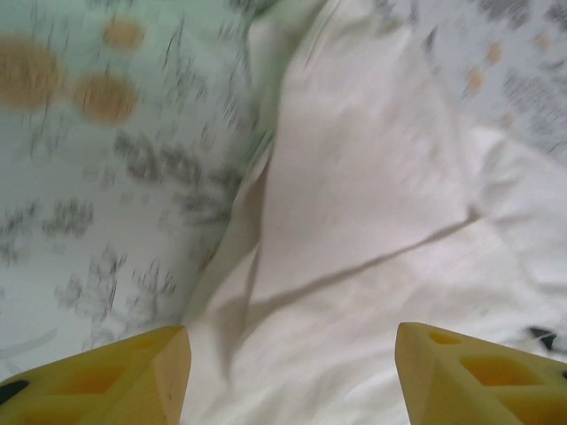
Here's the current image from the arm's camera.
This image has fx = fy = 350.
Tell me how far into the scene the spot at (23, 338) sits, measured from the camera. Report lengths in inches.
6.1 inches.
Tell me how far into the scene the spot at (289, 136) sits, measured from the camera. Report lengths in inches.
7.6 inches.
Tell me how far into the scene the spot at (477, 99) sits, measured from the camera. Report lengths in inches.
10.4 inches.
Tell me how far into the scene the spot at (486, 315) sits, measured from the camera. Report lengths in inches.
8.1 inches.
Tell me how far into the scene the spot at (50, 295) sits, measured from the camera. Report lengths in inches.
6.3 inches.
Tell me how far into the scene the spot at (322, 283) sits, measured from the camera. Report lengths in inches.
7.1 inches.
